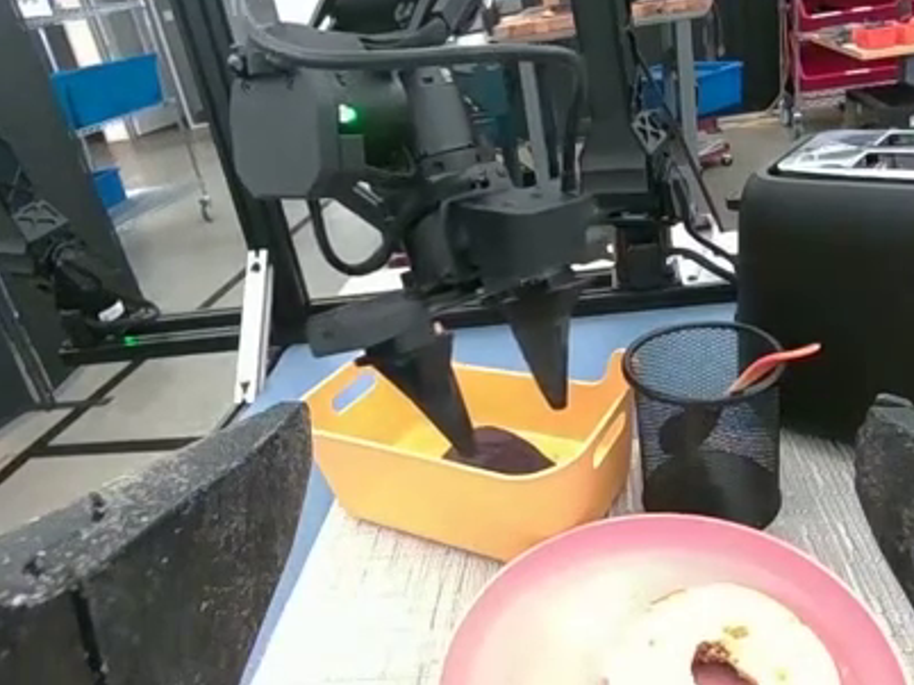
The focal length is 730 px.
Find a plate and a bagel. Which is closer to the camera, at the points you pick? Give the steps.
Plate: at (544, 620), depth ≈ 36.6 cm
Bagel: at (717, 624), depth ≈ 33.1 cm
Comparison: 33.1 < 36.6
Answer: bagel
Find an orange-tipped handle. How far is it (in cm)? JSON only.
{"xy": [767, 362], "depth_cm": 37.8}
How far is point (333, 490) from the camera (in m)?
0.47
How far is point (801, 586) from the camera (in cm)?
34.4
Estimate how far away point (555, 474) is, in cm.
38.0
